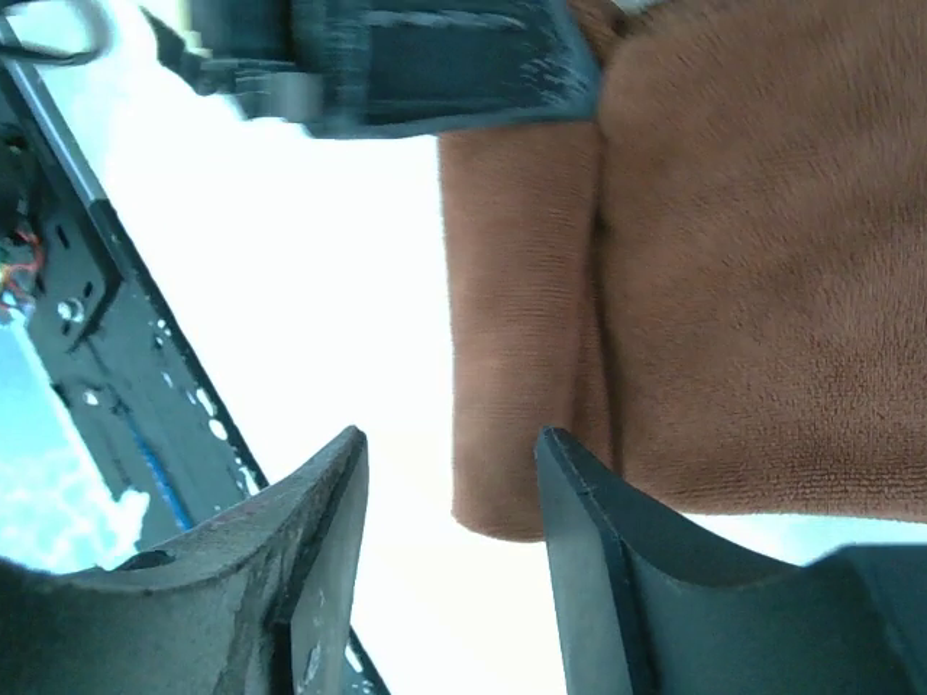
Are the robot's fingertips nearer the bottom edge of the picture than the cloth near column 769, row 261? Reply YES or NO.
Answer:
YES.
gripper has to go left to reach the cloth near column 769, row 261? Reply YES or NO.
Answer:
NO
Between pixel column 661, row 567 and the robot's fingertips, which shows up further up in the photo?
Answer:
In the photo, the robot's fingertips appear further up.
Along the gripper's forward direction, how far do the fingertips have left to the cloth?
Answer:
About 3.9 centimetres along the axis.
